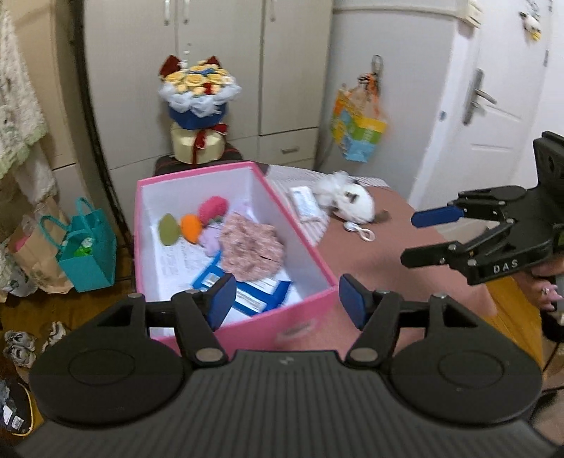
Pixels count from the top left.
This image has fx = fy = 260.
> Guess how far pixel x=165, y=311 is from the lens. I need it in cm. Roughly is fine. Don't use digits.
Nine centimetres.
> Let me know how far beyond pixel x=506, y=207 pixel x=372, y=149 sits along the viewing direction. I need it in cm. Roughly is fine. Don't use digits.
Seventy-eight centimetres.
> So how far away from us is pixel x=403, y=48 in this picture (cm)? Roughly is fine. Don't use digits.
Seventy-three centimetres.
